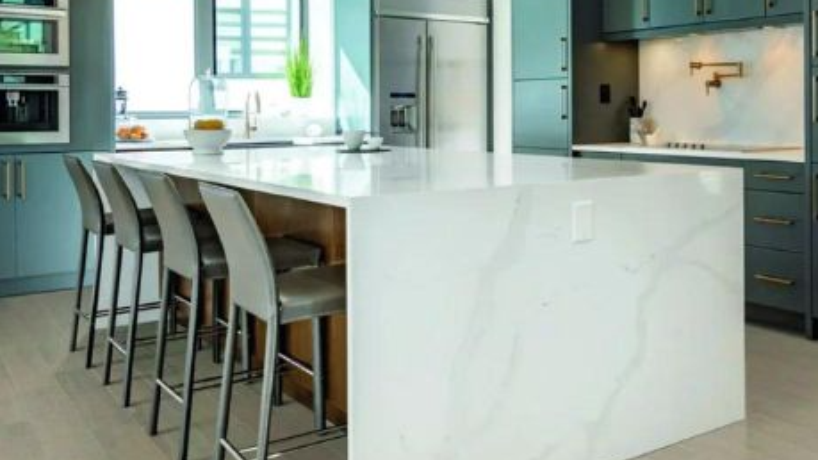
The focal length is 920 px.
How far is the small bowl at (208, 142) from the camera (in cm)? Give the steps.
Edge pixels: (187, 139), (228, 139)
Real size ≈ 17.6 cm
Size in pixels = 228 − 187 = 41 px
Distance = focal length × real size ÷ size in pixels = 920 × 17.6 ÷ 41 = 394.9 cm
